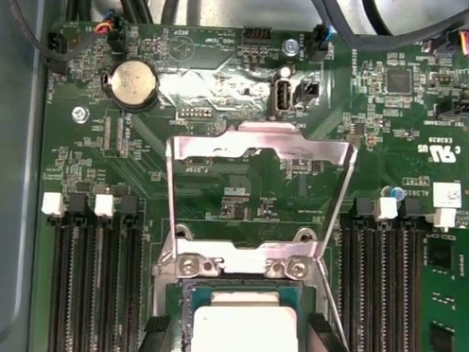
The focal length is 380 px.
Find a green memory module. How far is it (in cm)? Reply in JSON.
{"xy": [450, 303], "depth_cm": 14.5}
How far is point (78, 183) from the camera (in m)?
0.165
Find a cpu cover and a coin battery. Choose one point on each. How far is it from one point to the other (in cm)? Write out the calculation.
Cpu cover: at (199, 147), depth ≈ 16.6 cm
Coin battery: at (131, 83), depth ≈ 16.4 cm
Gap in the image plane ≈ 4.1 cm
Depth gap = 16.6 - 16.4 = 0.2 cm
Straight-line distance = √(gap in the image plane² + depth gap²) = √(4.1² + 0.2²) = 4.1 cm
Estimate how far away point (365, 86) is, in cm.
17.5
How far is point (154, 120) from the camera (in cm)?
16.9
